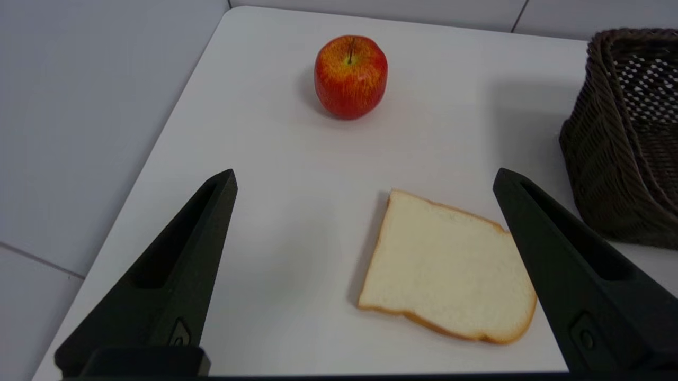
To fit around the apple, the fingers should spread 2.8 in.
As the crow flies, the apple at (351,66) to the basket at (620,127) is 8.8 in.
